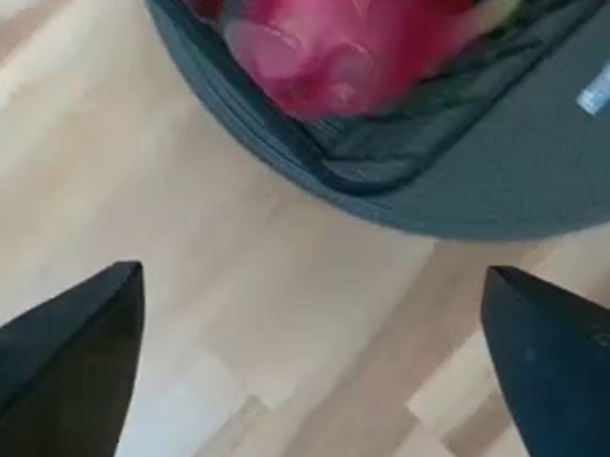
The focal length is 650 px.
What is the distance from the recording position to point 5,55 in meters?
0.330

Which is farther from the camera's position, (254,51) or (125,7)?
(125,7)

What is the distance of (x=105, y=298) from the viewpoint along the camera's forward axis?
0.088m

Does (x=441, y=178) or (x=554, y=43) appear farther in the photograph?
(x=441, y=178)

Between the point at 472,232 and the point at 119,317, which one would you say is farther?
the point at 472,232

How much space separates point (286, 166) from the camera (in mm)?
332

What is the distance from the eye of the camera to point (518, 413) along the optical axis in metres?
0.100

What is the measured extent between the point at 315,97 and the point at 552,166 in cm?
14.3

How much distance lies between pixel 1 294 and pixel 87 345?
0.911 feet

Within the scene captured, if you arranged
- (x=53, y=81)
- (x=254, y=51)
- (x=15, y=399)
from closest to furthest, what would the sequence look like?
(x=15, y=399) → (x=254, y=51) → (x=53, y=81)

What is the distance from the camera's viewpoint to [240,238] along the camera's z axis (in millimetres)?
331

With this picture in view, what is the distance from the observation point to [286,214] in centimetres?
33.3

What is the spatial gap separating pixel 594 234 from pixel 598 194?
2.1 centimetres

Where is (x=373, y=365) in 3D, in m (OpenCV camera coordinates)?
(0.033, 0.067, 0.331)

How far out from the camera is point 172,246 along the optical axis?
1.080 feet

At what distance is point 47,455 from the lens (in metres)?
0.069

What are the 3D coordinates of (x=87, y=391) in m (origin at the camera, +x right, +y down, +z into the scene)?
(-0.027, 0.020, 0.079)

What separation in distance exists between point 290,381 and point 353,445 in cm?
4.3

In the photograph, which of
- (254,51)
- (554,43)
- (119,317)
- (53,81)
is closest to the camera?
(119,317)

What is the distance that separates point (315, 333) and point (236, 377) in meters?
0.045

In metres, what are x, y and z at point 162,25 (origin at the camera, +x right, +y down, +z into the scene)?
(-0.076, -0.107, 0.334)

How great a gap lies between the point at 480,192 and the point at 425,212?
30 mm

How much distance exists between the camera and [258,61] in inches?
10.29
